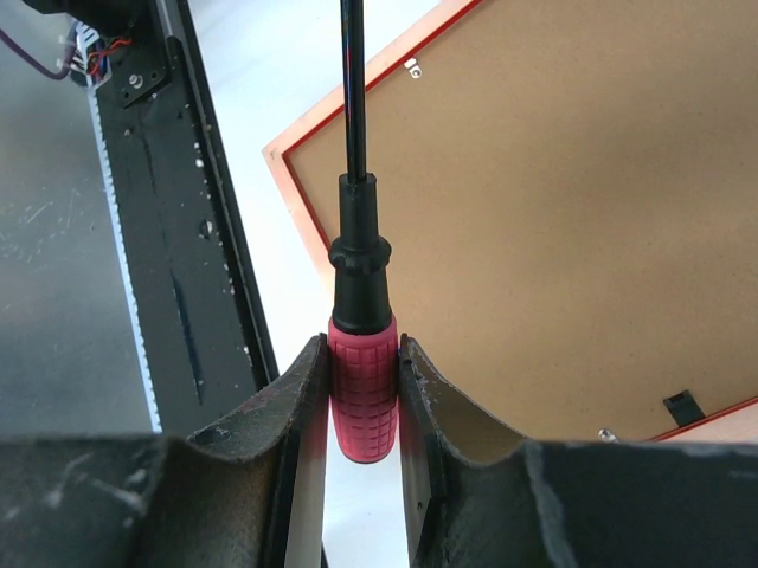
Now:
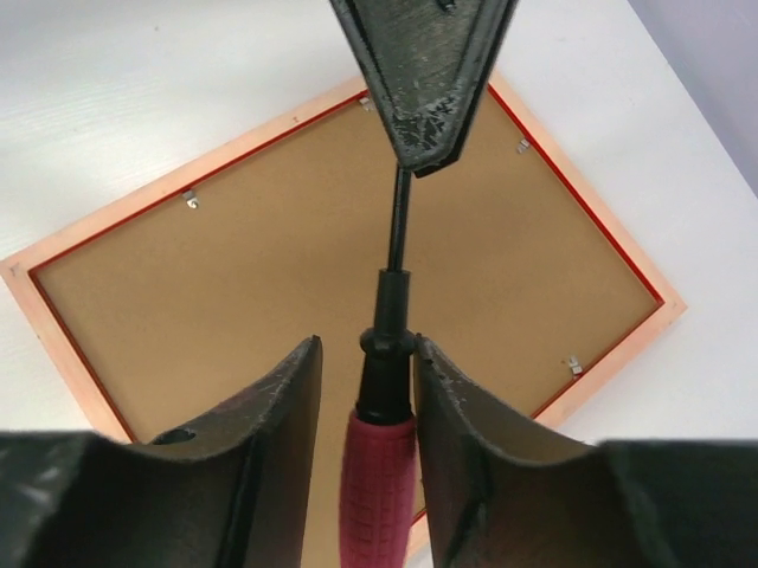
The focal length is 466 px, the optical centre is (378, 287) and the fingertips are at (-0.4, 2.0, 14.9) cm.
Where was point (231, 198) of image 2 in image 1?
[454, 60]
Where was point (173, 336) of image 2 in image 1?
[393, 212]
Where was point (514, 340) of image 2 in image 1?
out of view
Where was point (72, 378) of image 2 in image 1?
[312, 247]
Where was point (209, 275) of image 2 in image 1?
[428, 148]
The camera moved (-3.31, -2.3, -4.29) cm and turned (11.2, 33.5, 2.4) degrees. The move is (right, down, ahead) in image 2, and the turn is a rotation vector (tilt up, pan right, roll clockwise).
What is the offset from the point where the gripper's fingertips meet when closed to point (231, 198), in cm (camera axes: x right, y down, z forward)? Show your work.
Match in image 1: (454, 60)
Lens distortion: small
Without the rotation = (454, 60) rotated by (-11.2, -33.5, -2.4) degrees = (164, 155)
Parallax in x = 164 − 231 = -67 px
Pixels from centre = 164 − 378 = -214 px
Depth = (focal length × move right − pixels from centre × move ahead) ÷ parallax = (466 × (-3.31) − (-214) × (-4.29)) ÷ (-67) = (-1542.46 − 918.06) ÷ (-67) = -2460.52 ÷ (-67) = 36.7 cm
Right of the camera ≈ -11.7 cm
Down from the camera ≈ -7.1 cm
Offset = (right, down, depth) − fingertips = (-11.7, -7.1, 36.7) − (-0.4, 2.0, 14.9) = (-11.3, -9.1, 21.8) cm
Between the fingers? no
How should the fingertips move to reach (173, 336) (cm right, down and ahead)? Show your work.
Match in image 1: (393, 212)
Lens distortion: small
Without the rotation = (393, 212) rotated by (-11.2, -33.5, -2.4) degrees = (90, 307)
Parallax in x = 90 − 173 = -83 px
Pixels from centre = 90 − 378 = -288 px
Depth = (focal length × move right − pixels from centre × move ahead) ÷ parallax = (466 × (-3.31) − (-288) × (-4.29)) ÷ (-83) = (-1542.46 − 1235.52) ÷ (-83) = -2777.98 ÷ (-83) = 33.5 cm
Right of the camera ≈ -14.9 cm
Down from the camera ≈ 3.5 cm
Offset = (right, down, depth) − fingertips = (-14.9, 3.5, 33.5) − (-0.4, 2.0, 14.9) = (-14.5, 1.5, 18.6) cm
Between the fingers? no
